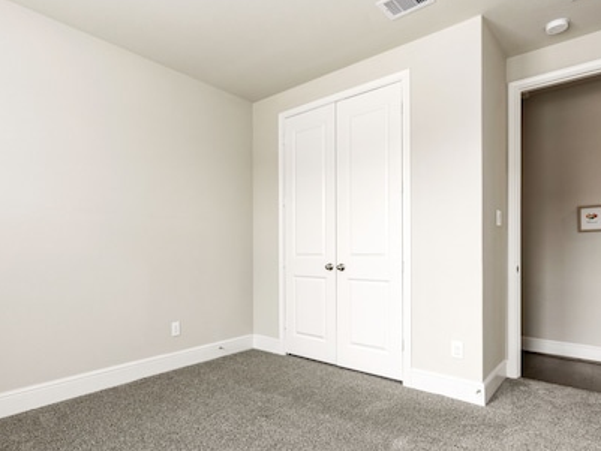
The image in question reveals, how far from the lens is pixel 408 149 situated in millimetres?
3386

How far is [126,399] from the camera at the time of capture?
9.10 feet

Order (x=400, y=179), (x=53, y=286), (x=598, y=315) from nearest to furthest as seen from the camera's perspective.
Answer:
(x=53, y=286)
(x=400, y=179)
(x=598, y=315)

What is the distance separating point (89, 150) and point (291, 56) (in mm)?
1834

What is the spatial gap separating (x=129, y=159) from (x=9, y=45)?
1.07 meters

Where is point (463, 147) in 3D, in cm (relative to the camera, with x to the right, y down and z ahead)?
(115, -54, 311)

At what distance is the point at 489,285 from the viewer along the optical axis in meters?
3.14

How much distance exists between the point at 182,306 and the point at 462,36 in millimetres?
3113

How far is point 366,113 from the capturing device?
3.68 m

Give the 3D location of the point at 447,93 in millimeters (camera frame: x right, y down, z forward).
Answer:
(1063, -960, 3223)

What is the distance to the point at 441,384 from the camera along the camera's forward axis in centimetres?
307

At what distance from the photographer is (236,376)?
3344 millimetres

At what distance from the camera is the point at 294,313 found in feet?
13.3

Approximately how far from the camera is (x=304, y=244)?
4039 mm

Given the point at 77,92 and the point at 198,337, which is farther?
the point at 198,337

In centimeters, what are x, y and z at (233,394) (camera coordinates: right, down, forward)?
(-51, 127, 292)

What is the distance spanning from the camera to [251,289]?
173 inches

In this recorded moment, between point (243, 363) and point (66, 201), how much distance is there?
2098mm

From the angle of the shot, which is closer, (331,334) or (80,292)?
(80,292)

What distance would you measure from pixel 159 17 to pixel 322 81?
64.3 inches

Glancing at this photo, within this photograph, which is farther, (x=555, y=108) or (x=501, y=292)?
(x=555, y=108)

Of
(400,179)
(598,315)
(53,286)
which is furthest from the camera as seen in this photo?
(598,315)

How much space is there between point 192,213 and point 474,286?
8.07 feet
